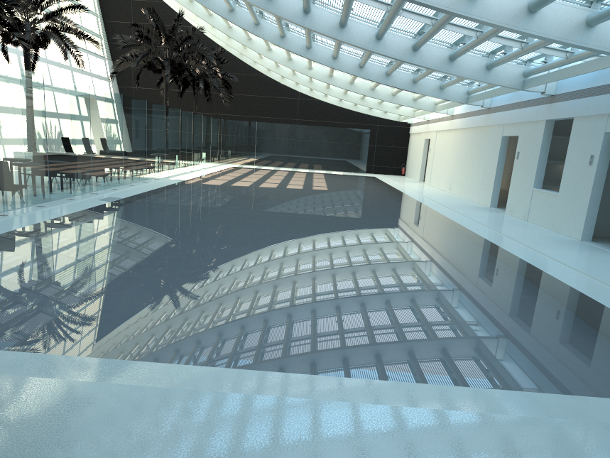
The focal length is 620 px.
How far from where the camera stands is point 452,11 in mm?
10846

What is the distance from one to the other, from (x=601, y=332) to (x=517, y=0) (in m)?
6.28

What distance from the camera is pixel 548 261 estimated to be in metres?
11.0

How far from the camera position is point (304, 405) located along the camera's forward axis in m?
3.96

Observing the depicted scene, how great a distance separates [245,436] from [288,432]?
27 cm

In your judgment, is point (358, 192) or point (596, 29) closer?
point (596, 29)

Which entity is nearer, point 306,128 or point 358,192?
point 358,192

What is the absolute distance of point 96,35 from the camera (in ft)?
128

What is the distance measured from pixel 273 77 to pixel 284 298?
35.3 metres

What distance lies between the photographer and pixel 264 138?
4051 centimetres

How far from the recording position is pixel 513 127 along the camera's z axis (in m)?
20.1

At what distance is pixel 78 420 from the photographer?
137 inches

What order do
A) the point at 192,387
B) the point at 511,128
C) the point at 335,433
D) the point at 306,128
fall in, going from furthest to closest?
1. the point at 306,128
2. the point at 511,128
3. the point at 192,387
4. the point at 335,433

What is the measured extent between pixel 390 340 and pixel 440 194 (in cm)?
2142

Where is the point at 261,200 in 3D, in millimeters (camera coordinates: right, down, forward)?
(-1271, -799, 18580)

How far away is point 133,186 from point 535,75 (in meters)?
11.7

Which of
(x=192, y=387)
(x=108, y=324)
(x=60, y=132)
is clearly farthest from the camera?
(x=60, y=132)

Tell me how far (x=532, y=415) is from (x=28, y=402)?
3.33 metres

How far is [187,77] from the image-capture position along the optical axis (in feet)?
125

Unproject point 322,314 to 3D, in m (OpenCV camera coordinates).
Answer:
(0.19, 0.89, 6.44)

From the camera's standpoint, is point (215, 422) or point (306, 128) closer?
point (215, 422)

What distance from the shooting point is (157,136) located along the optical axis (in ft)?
78.7

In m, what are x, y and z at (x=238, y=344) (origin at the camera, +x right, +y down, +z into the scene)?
(-0.58, 0.99, 5.25)
